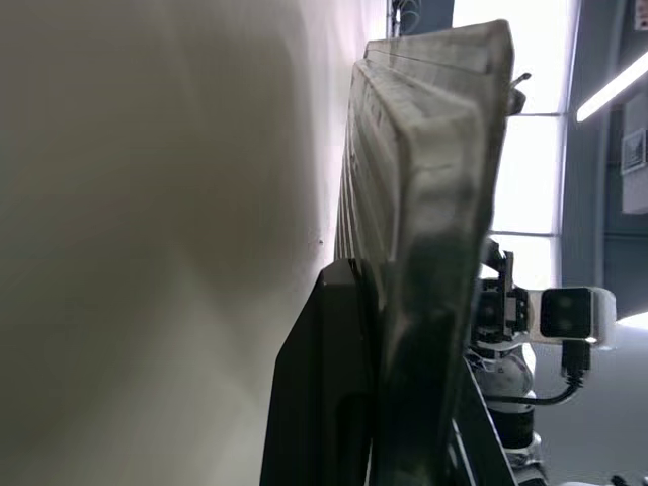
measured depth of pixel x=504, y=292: 0.33 meters
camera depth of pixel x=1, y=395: 0.06 meters
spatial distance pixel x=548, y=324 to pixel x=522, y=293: 0.03 meters
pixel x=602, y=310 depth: 0.31 meters
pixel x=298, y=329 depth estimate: 0.07 meters
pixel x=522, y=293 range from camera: 0.34 meters
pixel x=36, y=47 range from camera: 0.06 meters
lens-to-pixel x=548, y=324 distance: 0.33 meters
